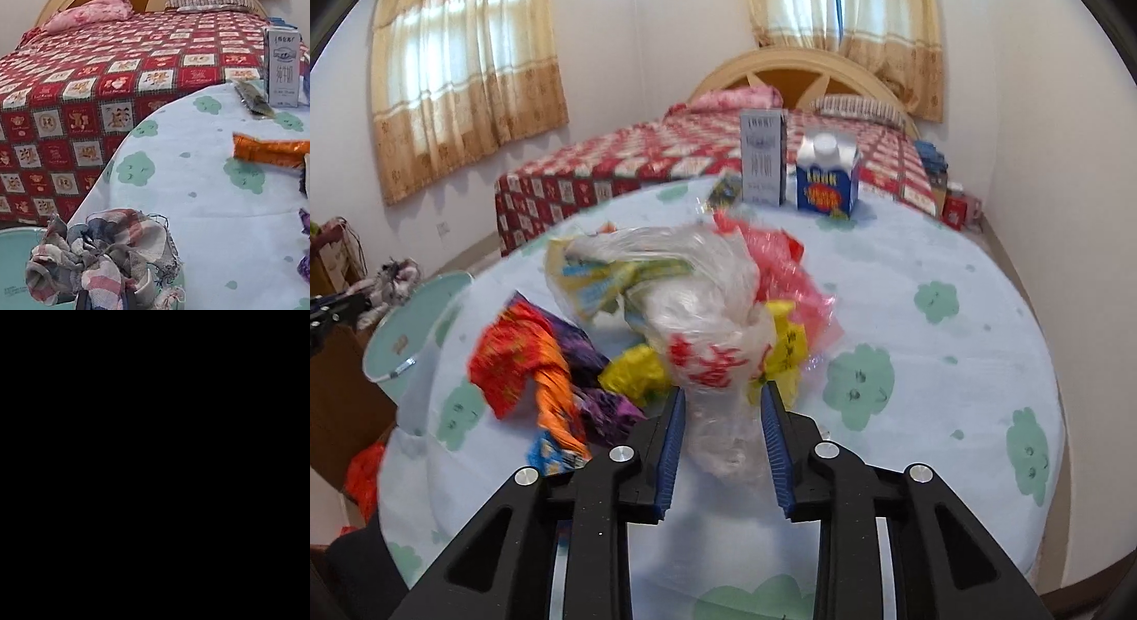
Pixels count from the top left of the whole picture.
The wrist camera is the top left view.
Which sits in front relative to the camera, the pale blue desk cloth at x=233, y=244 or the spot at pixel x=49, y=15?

pale blue desk cloth at x=233, y=244

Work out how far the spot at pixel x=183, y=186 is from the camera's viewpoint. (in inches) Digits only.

12.7

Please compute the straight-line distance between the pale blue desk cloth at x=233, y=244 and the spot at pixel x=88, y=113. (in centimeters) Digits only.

59.5

